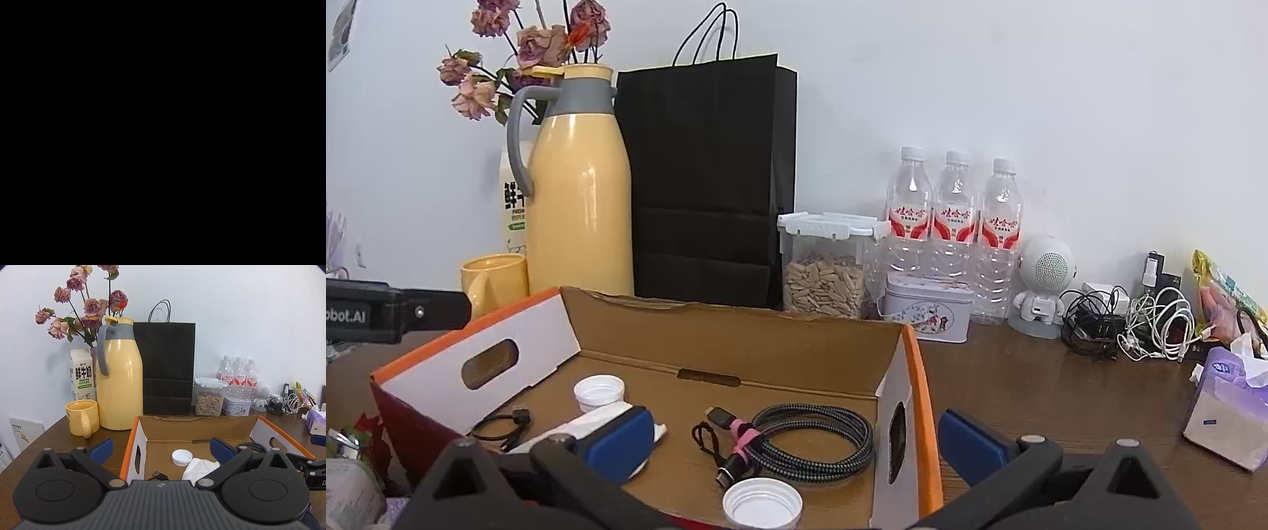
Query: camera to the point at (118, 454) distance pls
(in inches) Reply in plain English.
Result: From where the picture was taken, the point at (118, 454) is about 12.2 in away.
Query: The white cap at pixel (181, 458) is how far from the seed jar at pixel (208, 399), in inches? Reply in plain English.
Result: Between the seed jar at pixel (208, 399) and the white cap at pixel (181, 458), the distance is 11.3 in.
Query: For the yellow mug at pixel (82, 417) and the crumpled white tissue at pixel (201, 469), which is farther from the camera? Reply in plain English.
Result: As for the yellow mug at pixel (82, 417) and the crumpled white tissue at pixel (201, 469), the farther away is the yellow mug.
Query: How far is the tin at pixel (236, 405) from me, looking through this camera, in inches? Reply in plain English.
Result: In this image, the depth of the tin at pixel (236, 405) is roughly 20.5 in.
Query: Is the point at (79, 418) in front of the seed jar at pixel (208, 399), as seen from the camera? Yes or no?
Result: yes
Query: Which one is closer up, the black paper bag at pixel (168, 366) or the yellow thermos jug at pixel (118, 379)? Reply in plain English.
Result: Between the black paper bag at pixel (168, 366) and the yellow thermos jug at pixel (118, 379), the one that comes first in depth is the yellow thermos jug.
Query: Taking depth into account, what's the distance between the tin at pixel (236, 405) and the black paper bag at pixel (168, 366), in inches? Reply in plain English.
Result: The straight-line distance between the tin at pixel (236, 405) and the black paper bag at pixel (168, 366) is 11.4 in.
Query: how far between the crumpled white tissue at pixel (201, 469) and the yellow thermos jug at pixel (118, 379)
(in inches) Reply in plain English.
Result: Between the crumpled white tissue at pixel (201, 469) and the yellow thermos jug at pixel (118, 379), the distance is 11.1 in.
